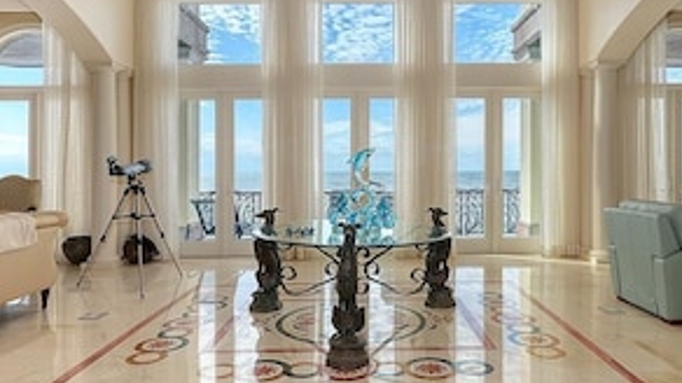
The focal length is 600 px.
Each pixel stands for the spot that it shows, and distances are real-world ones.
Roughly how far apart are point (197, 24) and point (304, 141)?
87.1 inches

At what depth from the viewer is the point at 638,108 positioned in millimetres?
7110

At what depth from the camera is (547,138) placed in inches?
295

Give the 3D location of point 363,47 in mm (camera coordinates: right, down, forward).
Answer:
(313, -1892, 7742)

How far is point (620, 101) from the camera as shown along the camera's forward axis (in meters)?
7.21

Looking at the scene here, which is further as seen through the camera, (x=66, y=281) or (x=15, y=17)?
(x=15, y=17)

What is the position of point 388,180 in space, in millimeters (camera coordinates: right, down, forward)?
(639, -154, 7674)

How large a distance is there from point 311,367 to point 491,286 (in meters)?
2.76

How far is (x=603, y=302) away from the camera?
506 centimetres

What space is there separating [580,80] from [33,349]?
656cm

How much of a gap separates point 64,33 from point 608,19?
5.96 m

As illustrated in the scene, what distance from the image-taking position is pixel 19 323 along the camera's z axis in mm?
4730

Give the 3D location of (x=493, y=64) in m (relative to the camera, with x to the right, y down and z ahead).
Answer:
(2.02, -1.68, 7.65)

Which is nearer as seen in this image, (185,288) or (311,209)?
(185,288)

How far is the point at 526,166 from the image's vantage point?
779cm

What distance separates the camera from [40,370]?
3.62 meters

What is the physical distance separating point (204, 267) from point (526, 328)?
4097 millimetres

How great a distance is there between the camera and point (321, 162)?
301 inches

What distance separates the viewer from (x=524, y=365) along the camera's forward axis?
138 inches

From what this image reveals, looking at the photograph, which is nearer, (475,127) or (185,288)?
(185,288)

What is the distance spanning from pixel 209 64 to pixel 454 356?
5.52 meters
